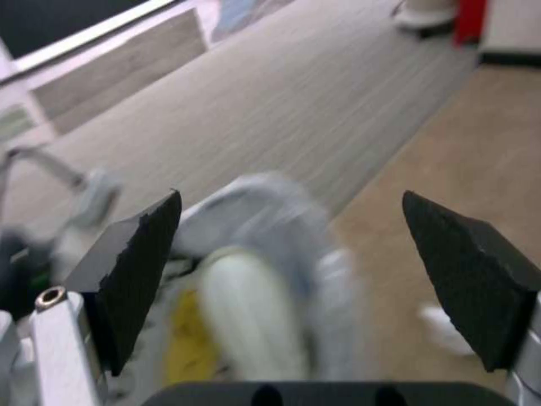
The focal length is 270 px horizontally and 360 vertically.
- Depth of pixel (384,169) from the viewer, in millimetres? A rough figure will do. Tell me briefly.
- Maybe 848 mm.
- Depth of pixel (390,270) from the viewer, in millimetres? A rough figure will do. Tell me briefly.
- Maybe 625 mm.
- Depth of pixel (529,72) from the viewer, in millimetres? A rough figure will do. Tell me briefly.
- Maybe 959 mm.
